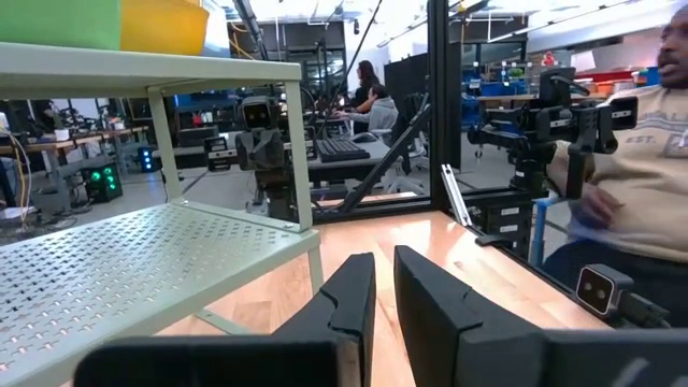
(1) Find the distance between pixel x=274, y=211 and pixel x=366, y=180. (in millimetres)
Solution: Approximately 205 millimetres.
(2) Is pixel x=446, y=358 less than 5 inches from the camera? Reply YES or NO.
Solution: YES.
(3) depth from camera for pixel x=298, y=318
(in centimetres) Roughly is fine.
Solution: Approximately 6 centimetres.
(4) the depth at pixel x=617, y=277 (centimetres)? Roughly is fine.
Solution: Approximately 37 centimetres.
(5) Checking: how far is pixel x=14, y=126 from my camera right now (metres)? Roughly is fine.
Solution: Approximately 3.13 metres.
